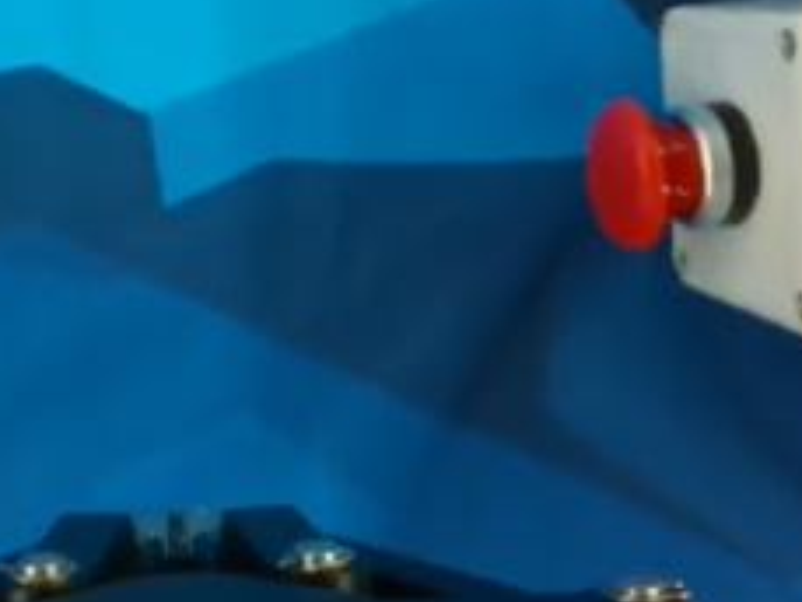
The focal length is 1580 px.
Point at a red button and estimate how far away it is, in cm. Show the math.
Location: (646, 152)
Edges: (644, 113), (644, 246)
Apparent size = 246 - 113 = 133 px
Real size ~ 3.1 cm
Distance from the camera = focal length * real size / apparent size = 1580 * 3.1 / 133 = 36.8 cm
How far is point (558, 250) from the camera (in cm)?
41.7
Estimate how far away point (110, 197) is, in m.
0.403
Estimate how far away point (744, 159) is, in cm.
36.7
